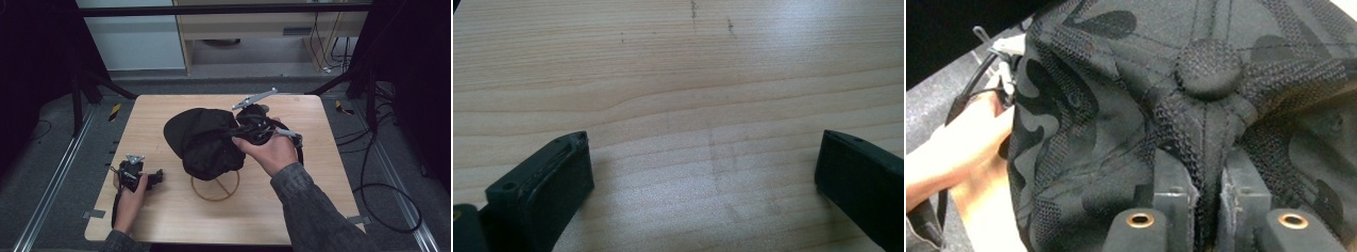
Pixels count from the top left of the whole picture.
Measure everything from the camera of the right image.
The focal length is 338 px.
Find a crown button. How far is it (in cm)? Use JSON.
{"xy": [1210, 68], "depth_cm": 9.6}
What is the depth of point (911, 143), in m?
1.304
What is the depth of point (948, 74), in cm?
146.6
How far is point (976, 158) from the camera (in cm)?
35.0
